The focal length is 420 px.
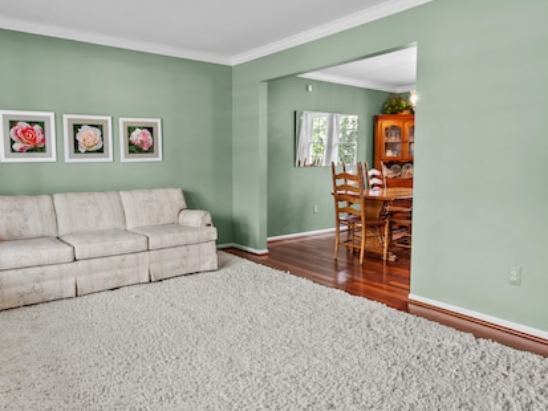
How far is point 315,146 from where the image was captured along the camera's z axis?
22.0ft

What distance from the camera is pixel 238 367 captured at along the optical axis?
2.40 metres

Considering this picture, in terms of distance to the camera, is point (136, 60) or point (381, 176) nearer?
point (136, 60)

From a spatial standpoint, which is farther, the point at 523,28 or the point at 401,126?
the point at 401,126

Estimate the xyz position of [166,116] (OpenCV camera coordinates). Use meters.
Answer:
(-1.32, -1.10, 4.97)

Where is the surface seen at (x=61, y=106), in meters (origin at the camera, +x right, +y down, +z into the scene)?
(-2.22, -1.03, 4.15)

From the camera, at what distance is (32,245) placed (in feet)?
11.1

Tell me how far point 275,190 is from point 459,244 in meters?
3.23

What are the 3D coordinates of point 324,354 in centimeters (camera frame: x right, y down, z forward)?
(30, 90, 260)

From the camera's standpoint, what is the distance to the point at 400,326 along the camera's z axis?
3.06 metres

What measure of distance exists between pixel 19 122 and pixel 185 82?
198cm

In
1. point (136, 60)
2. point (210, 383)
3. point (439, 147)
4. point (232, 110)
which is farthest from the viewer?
point (232, 110)

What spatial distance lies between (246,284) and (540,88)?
9.06 ft

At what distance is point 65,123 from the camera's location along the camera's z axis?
13.7 ft

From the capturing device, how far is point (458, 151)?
335 cm

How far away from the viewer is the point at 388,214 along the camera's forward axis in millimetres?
5183

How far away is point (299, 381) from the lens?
2293mm

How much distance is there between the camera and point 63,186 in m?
4.23

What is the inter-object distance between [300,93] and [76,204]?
12.4 ft

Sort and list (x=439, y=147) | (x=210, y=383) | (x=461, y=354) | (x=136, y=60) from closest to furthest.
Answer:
(x=210, y=383), (x=461, y=354), (x=439, y=147), (x=136, y=60)

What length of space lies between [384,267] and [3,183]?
4.09 metres

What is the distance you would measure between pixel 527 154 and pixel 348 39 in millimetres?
1921
